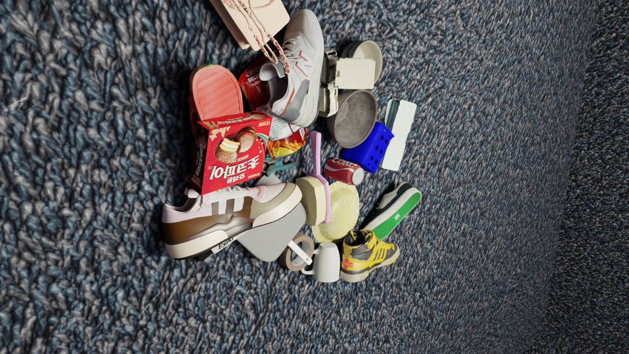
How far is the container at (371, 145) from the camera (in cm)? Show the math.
Opposite edges: (379, 121), (357, 164)
True span parallel to the image plane ≈ 12.3 cm
Apparent span = sqrt((379 - 357)^2 + (164 - 121)^2) = 48 px
Focal length ≈ 450 px
Distance from the camera = focal length * true span / apparent span = 450 * 12.3 / 48 = 115.3 cm
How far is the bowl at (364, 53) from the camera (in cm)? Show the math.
Opposite edges: (344, 47), (380, 75)
True span parallel to the image plane ≈ 10.7 cm
Apparent span = sqrt((380 - 344)^2 + (75 - 47)^2) = 46 px
Distance from the camera = focal length * true span / apparent span = 450 * 10.7 / 46 = 104.7 cm
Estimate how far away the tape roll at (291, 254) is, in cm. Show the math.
Opposite edges: (310, 238), (288, 269)
True span parallel to the image plane ≈ 9.6 cm
Apparent span = sqrt((310 - 288)^2 + (269 - 238)^2) = 38 px
Distance from the camera = focal length * true span / apparent span = 450 * 9.6 / 38 = 113.7 cm
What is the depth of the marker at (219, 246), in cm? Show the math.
Opposite edges: (197, 258), (247, 231)
True span parallel to the image plane ≈ 11.8 cm
Apparent span = sqrt((247 - 197)^2 + (258 - 231)^2) = 57 px
Distance from the camera = focal length * true span / apparent span = 450 * 11.8 / 57 = 93.2 cm
